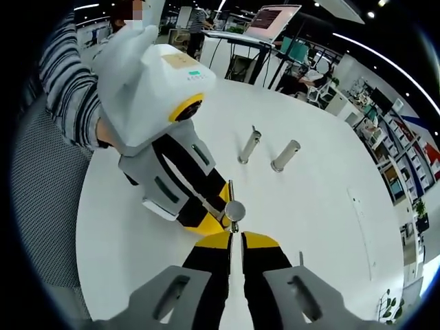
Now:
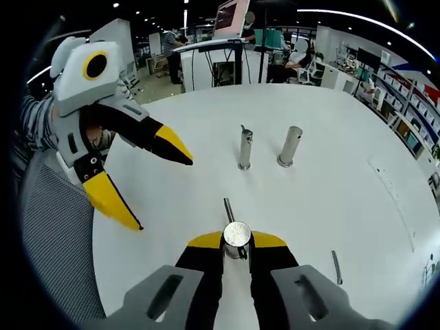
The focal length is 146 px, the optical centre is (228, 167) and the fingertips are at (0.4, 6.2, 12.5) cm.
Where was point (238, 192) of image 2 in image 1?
[236, 179]
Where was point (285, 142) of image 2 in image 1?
[282, 151]
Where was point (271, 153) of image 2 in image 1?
[267, 157]
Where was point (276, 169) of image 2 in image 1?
[269, 171]
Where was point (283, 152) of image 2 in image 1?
[278, 159]
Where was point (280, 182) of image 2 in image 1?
[269, 182]
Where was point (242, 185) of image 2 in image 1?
[239, 176]
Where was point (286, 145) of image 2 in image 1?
[283, 154]
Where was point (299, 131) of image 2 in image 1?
[297, 146]
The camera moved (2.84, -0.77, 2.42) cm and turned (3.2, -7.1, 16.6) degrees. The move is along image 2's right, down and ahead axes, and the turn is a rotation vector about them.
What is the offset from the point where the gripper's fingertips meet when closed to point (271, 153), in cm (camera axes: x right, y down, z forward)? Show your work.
In image 1: (267, 157)
Lens distortion: too large to triangulate
Depth: about 23.4 cm
Right of the camera: about 7.2 cm
Down from the camera: about -2.4 cm
From the fingertips = (right, down, depth) - fingertips = (7.2, -2.4, 23.4) - (0.4, 6.2, 12.5) = (6.8, -8.6, 10.9) cm
Would the fingertips close on that exact spot? no
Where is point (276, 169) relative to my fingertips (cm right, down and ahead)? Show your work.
In image 1: (269, 171)
Lens distortion: too large to triangulate
Depth: about 21.3 cm
Right of the camera: about 7.3 cm
Down from the camera: about 0.2 cm
From the fingertips = (right, down, depth) - fingertips = (7.3, 0.2, 21.3) - (0.4, 6.2, 12.5) = (6.9, -6.0, 8.8) cm
Would the fingertips close on that exact spot? no
